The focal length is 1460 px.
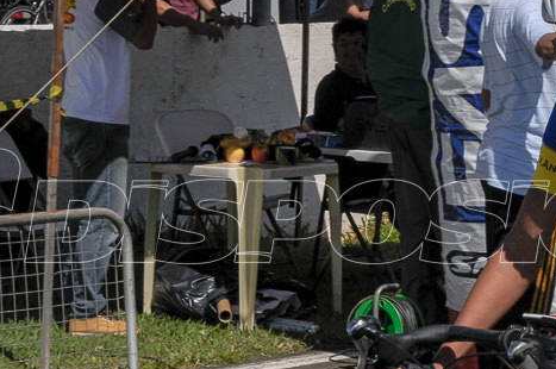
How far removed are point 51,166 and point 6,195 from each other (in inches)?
88.6

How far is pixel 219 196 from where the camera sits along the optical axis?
1148 centimetres

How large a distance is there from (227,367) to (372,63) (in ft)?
6.26

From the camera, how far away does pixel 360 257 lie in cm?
1099

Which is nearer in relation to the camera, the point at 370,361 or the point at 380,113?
the point at 370,361

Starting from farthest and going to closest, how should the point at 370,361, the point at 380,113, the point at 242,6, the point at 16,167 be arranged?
the point at 242,6 > the point at 16,167 > the point at 380,113 > the point at 370,361

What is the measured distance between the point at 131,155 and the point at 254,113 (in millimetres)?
1280

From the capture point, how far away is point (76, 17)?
8.86m

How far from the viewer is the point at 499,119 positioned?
697cm

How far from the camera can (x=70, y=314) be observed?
24.7 ft

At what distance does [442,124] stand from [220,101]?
14.9 ft

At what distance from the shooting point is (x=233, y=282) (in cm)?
916

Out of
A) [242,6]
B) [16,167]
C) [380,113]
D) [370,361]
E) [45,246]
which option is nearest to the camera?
[370,361]

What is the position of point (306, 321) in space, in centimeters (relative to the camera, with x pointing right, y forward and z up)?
(18, 912, -86)

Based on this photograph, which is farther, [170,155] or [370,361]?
[170,155]

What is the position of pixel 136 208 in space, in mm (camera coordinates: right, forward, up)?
(-1030, 10650, -177)

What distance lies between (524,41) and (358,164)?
398 cm

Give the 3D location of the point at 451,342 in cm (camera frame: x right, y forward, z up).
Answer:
(36, 300, -33)

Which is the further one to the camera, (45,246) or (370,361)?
(45,246)

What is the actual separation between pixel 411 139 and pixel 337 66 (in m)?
3.10

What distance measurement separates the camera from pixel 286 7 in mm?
13594

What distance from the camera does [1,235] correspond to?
6.92 metres

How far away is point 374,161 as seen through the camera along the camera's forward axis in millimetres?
9560
